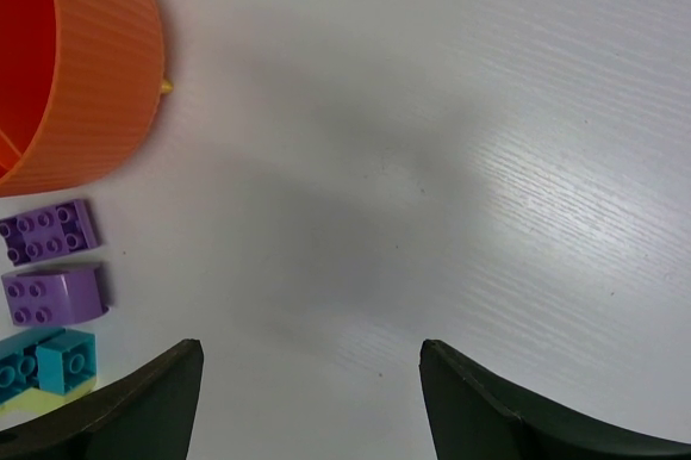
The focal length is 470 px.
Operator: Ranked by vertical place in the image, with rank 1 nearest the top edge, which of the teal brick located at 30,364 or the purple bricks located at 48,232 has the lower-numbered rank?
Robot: The purple bricks.
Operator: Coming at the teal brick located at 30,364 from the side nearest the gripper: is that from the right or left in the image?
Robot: Right.
